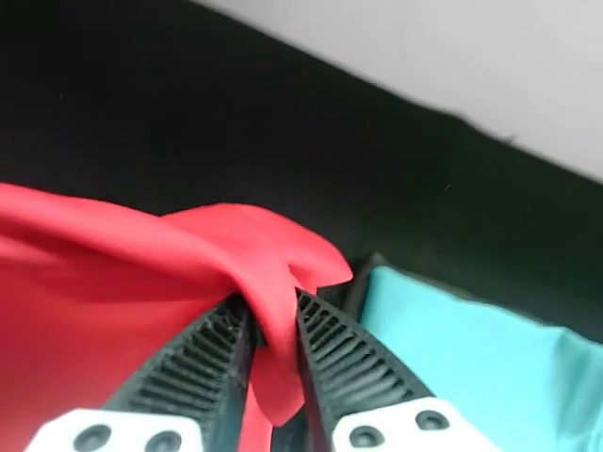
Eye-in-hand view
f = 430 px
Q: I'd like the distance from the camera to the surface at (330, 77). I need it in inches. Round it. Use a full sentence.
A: Seen from the camera, the surface at (330, 77) lies at a depth of 13 inches.
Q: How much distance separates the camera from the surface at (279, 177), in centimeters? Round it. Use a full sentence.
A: The surface at (279, 177) lies at roughly 30 centimeters from the camera.
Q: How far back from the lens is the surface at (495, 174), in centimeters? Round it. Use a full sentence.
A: Relative to the camera, the surface at (495, 174) sits at a depth of 34 centimeters.
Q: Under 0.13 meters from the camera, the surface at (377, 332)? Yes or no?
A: No.
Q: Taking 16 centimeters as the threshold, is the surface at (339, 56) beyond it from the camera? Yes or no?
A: Yes.
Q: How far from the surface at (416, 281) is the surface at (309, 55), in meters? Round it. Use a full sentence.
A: The segment joining the surface at (309, 55) and the surface at (416, 281) has a length of 0.20 meters.
